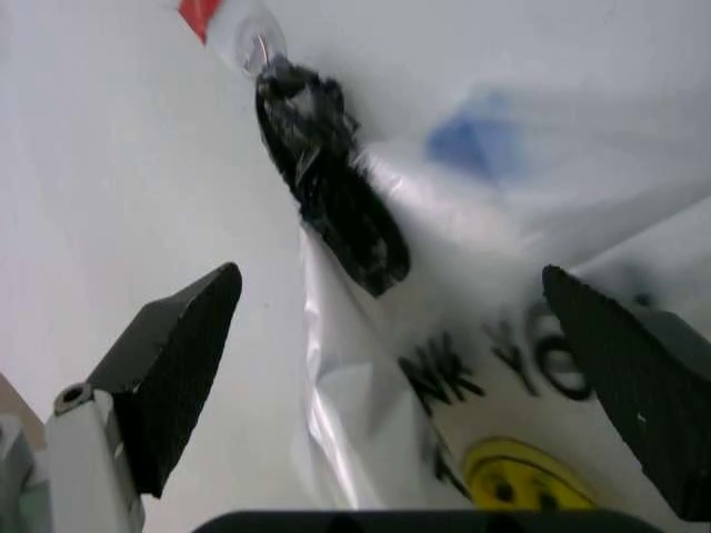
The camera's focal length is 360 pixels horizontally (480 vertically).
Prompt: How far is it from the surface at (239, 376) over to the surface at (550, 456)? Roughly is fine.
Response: around 28 cm

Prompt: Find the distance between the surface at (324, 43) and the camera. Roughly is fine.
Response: around 21 cm

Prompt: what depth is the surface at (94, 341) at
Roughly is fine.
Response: around 48 cm

